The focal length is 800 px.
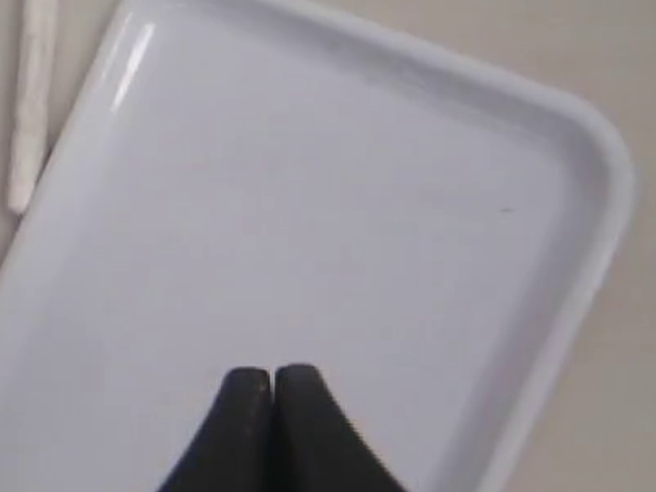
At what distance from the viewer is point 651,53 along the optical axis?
26.2 centimetres

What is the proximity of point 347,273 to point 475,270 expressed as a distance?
4.3 centimetres

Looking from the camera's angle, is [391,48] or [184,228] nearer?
[391,48]

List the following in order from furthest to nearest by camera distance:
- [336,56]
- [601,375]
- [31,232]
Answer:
1. [31,232]
2. [336,56]
3. [601,375]

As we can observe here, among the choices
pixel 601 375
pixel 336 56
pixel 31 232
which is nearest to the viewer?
pixel 601 375

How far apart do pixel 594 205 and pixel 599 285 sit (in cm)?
2.5

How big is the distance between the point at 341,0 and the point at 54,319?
0.534 ft

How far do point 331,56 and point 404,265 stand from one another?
78 millimetres

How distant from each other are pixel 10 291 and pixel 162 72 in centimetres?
10.3

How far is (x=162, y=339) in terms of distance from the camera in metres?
0.297

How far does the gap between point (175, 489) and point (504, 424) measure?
0.646 ft

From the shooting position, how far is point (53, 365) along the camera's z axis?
0.308 m

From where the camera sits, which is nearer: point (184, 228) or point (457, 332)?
point (457, 332)

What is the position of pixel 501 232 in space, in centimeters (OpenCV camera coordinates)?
(5.6, -0.4, 26.7)

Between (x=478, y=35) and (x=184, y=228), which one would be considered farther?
(x=184, y=228)

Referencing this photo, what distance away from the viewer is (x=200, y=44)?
30.0cm

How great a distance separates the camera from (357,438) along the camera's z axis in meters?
0.096

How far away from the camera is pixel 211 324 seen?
0.292 m

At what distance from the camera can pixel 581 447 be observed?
10.23 inches

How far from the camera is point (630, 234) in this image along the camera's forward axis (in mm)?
258

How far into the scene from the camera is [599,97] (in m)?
0.265

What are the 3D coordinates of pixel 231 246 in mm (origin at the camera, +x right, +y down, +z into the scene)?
(-35, 0, 292)

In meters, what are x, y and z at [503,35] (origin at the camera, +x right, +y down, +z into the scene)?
(0.058, -0.071, 0.274)
